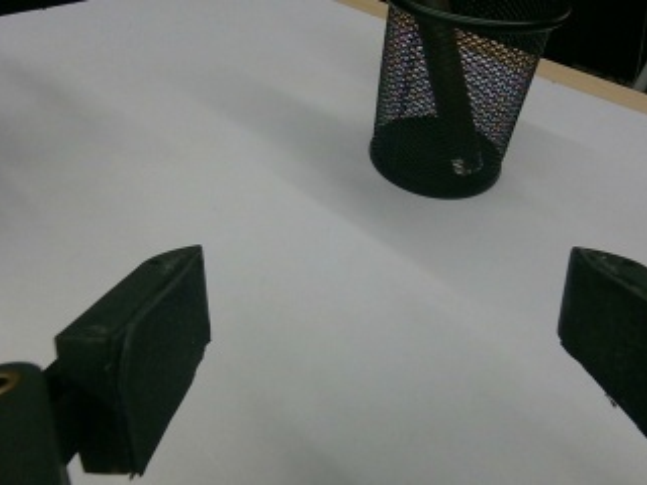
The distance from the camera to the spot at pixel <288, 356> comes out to 17.8 cm.
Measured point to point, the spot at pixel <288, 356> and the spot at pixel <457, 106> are 14.2 cm apart.
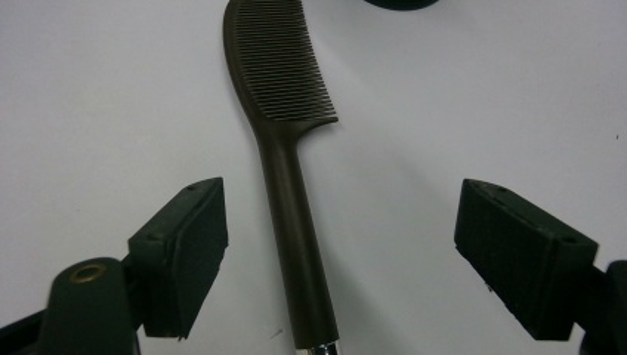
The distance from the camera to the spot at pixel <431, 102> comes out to 18.9 cm.
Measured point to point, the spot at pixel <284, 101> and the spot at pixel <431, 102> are 8.6 cm apart.
